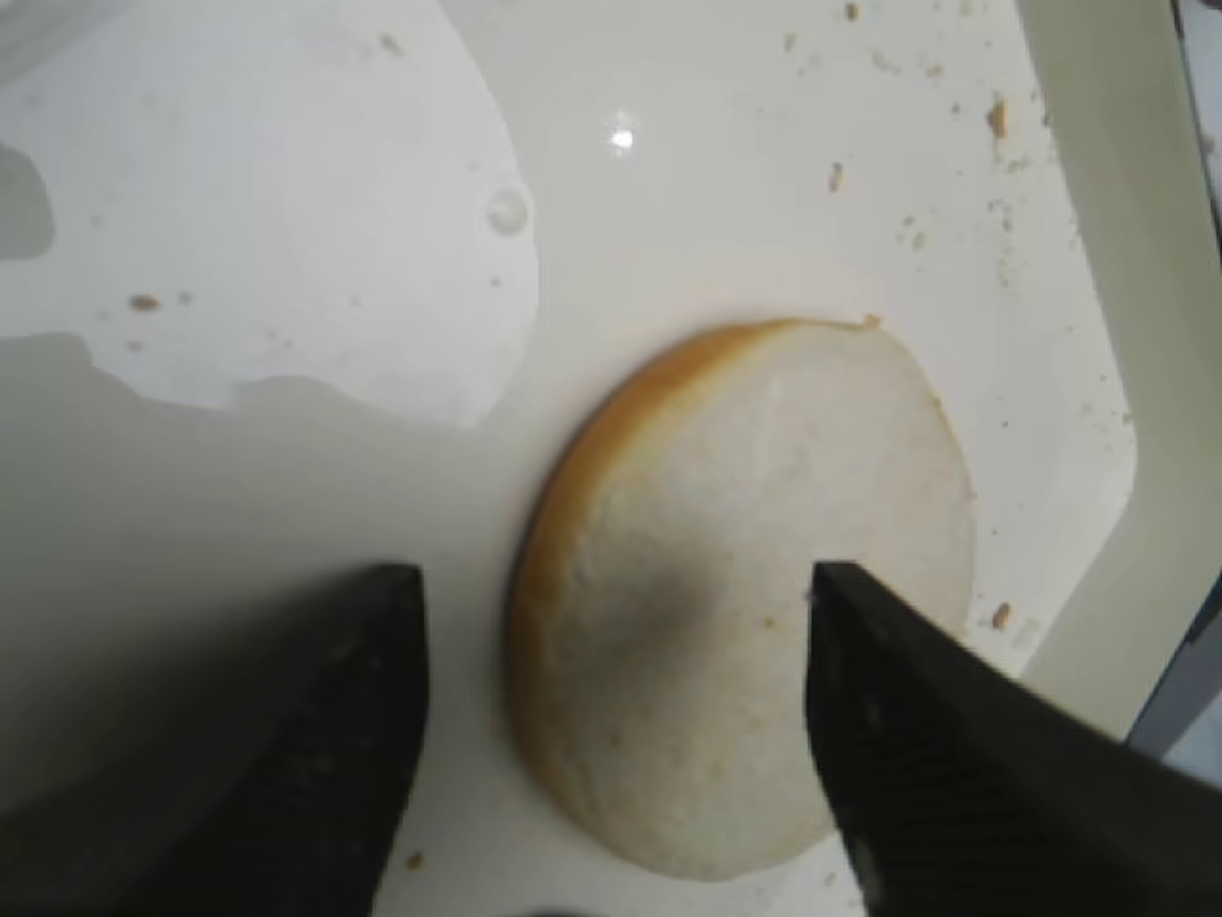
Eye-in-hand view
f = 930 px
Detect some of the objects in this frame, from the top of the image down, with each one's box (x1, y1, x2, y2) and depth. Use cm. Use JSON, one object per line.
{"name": "white tray", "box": [0, 0, 1222, 917], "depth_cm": 11.1}
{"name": "round bread slice", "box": [508, 321, 976, 881], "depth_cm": 13.8}

